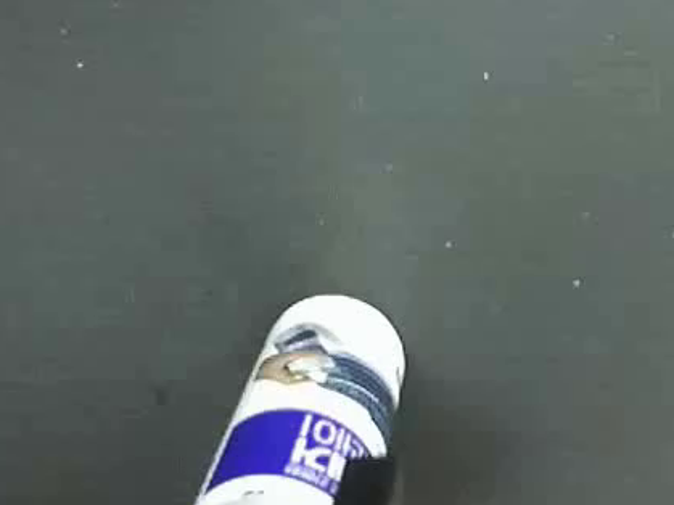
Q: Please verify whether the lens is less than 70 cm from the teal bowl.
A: no teal bowl in this image
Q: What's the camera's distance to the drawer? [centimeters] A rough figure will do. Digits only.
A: no drawer in view
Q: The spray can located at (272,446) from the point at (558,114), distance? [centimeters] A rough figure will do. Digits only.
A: 18
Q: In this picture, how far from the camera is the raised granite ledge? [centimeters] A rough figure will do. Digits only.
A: not visible
